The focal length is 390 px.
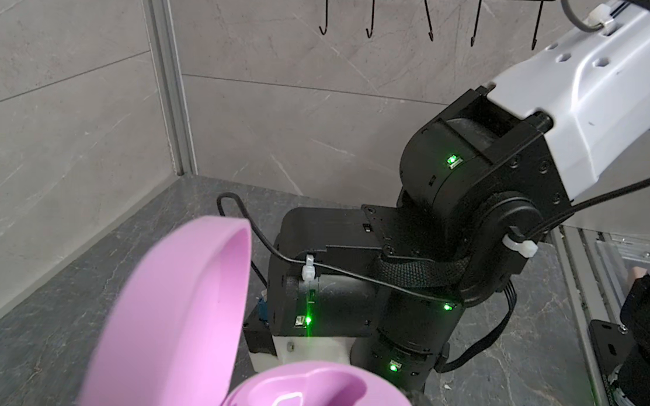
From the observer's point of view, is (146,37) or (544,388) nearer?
(544,388)

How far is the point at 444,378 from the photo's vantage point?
442 mm

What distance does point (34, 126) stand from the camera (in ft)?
1.78

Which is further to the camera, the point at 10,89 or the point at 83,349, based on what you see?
the point at 10,89

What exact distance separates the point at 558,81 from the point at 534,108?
0.02 m

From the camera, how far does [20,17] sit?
19.79 inches

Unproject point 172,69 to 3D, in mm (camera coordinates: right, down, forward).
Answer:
(-297, -243, 760)

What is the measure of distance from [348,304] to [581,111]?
141 millimetres

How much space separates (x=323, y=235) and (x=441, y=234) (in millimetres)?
61

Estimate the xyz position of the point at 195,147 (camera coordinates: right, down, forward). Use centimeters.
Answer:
(-28.3, -11.4, 85.4)

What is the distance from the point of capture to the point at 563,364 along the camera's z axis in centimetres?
45.7

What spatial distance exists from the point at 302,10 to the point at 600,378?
2.068ft

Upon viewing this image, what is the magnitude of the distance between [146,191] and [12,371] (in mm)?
388

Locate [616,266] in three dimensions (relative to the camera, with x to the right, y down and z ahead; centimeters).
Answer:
(44.3, 9.0, 59.8)

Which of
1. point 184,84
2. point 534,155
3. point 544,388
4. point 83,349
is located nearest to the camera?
point 534,155

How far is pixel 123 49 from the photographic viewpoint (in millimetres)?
667

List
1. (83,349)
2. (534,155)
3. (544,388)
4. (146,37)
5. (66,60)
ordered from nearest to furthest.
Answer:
(534,155), (544,388), (83,349), (66,60), (146,37)

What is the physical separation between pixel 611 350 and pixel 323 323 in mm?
444

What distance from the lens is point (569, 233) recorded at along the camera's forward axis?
664mm

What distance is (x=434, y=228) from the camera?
216 millimetres

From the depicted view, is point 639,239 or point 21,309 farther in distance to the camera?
point 639,239

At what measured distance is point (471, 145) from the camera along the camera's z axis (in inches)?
7.91

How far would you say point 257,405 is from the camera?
75mm
